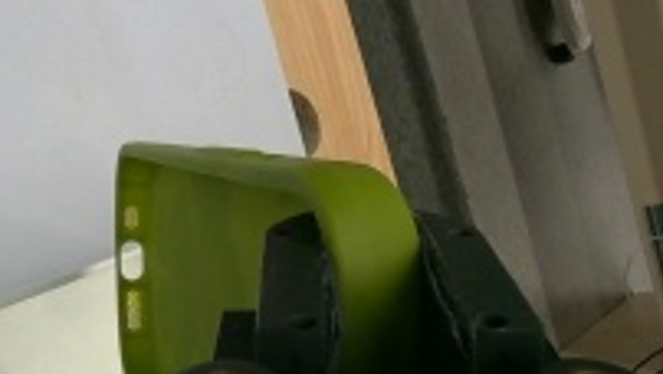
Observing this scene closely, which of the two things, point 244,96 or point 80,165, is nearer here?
point 80,165

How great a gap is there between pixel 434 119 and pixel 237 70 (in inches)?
44.29

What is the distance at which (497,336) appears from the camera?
7.4 cm

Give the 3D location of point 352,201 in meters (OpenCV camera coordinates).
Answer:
(0.003, 0.002, 0.093)

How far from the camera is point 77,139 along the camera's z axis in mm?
358

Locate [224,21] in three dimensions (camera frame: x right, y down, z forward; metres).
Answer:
(-0.065, -0.099, 0.434)

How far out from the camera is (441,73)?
156.5 cm

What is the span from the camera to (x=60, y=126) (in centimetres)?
35.3

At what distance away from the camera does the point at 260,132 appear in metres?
0.439

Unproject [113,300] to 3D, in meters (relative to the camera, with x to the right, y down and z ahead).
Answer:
(-0.111, 0.057, 0.353)

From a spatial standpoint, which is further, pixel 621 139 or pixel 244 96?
pixel 621 139

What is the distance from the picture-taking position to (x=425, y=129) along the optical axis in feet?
4.917

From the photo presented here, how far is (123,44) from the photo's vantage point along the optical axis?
38.5 centimetres

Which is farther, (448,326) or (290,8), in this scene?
(290,8)

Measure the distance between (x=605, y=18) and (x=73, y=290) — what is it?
1248 mm

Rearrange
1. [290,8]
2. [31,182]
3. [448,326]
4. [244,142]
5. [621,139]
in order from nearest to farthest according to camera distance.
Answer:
[448,326] < [31,182] < [244,142] < [290,8] < [621,139]

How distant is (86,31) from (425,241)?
323 mm

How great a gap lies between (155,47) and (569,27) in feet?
5.216

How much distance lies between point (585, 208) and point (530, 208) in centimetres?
26.2

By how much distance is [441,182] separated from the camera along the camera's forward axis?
59.38 inches

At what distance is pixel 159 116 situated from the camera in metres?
0.392

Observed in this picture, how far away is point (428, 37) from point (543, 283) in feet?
2.091

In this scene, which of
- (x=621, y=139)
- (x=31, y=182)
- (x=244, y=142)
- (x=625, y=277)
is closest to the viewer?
(x=31, y=182)
